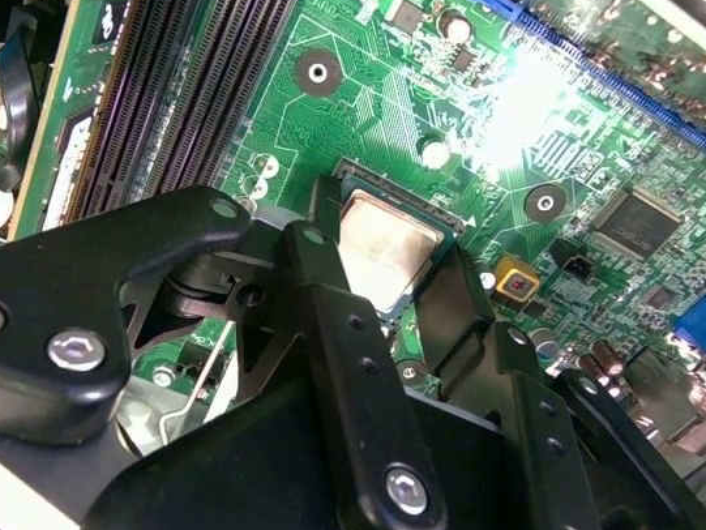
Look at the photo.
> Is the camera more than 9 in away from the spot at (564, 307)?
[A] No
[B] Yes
[A] No
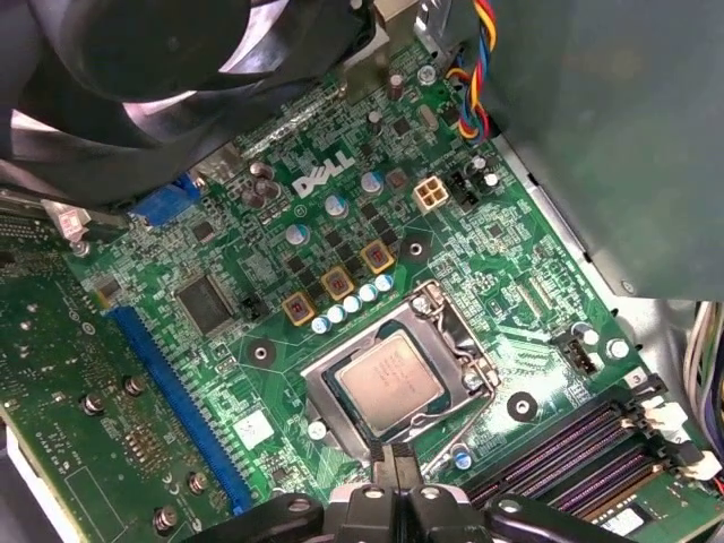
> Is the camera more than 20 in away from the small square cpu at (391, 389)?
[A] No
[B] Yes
[A] No
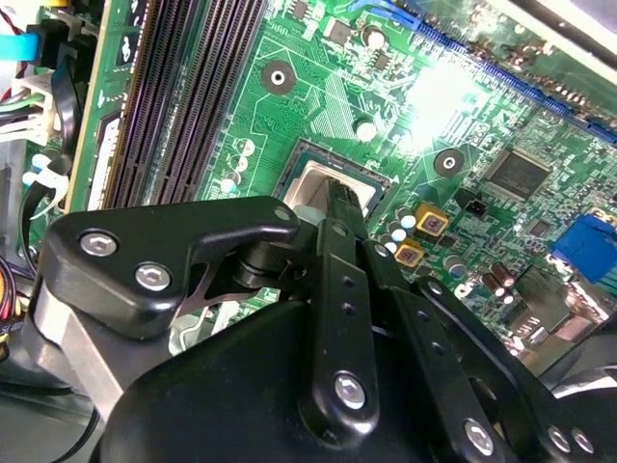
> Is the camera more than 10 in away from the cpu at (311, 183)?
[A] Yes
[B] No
[B] No
